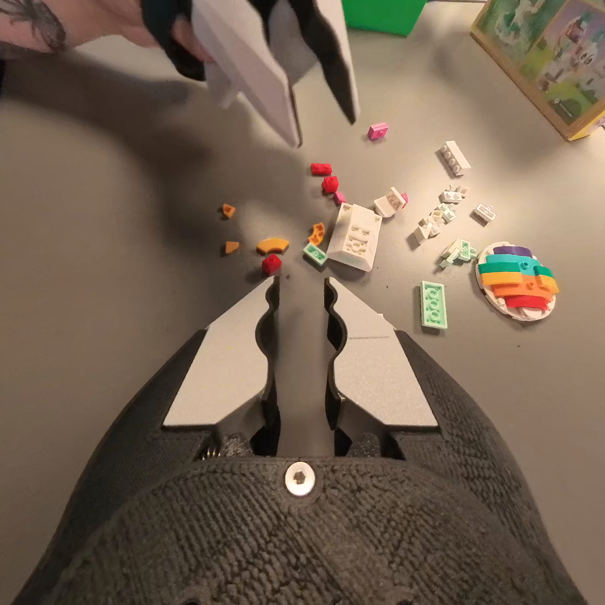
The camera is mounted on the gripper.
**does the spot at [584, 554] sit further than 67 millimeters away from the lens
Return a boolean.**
True

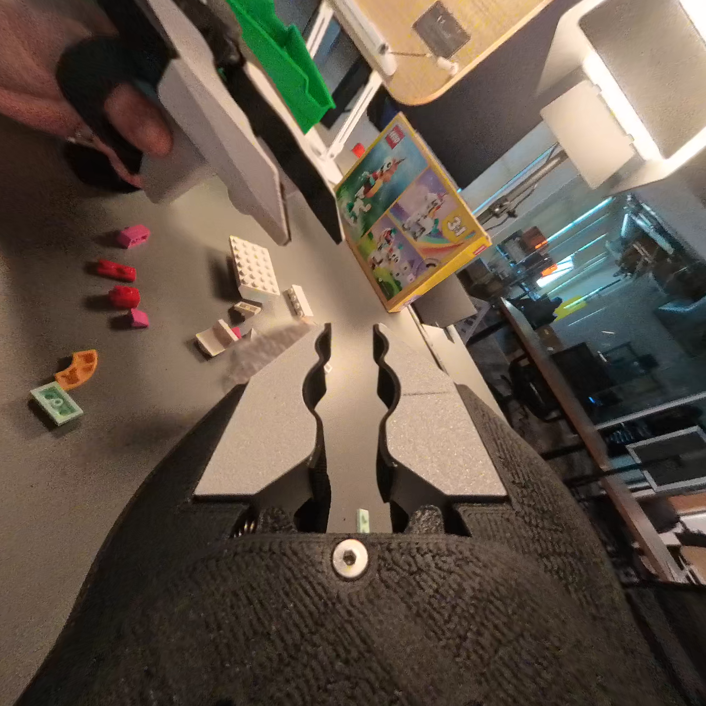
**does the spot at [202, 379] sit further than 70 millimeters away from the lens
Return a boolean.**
True

